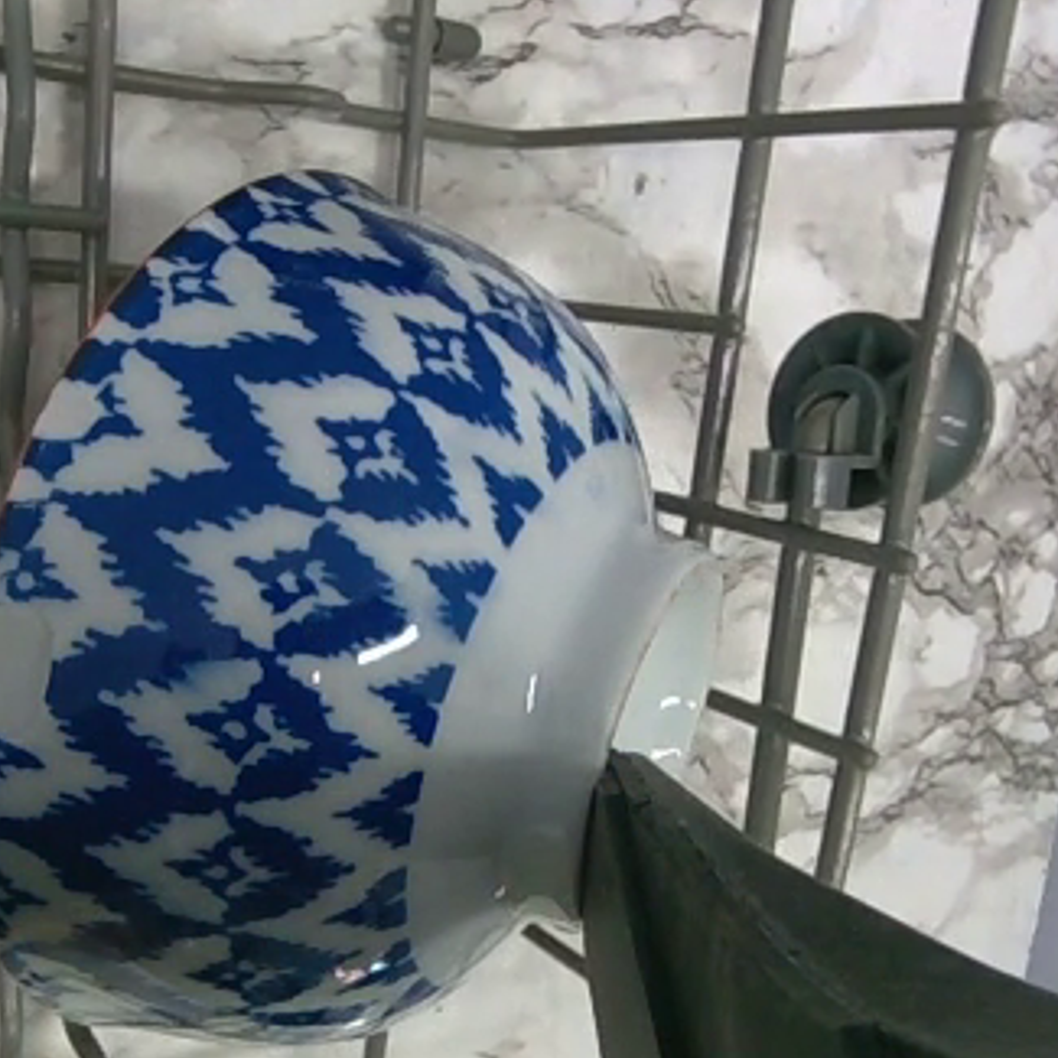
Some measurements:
Question: I need the width of the bowl at [333, 594]. Use millimeters.
Answer: 70

Question: What is the real-world size of the bowl at [333, 594] at its longest in millimeters?
Answer: 100

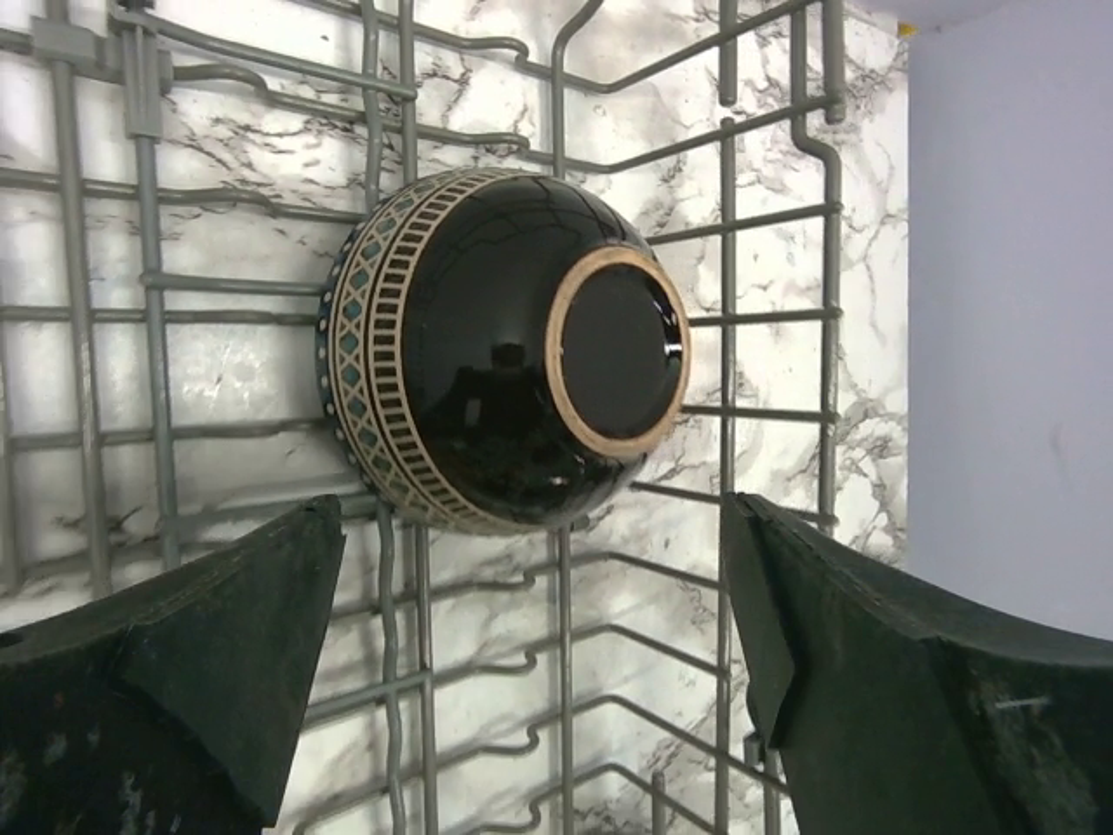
Question: I need the width of the black bowl. Use millimeters.
Answer: 100

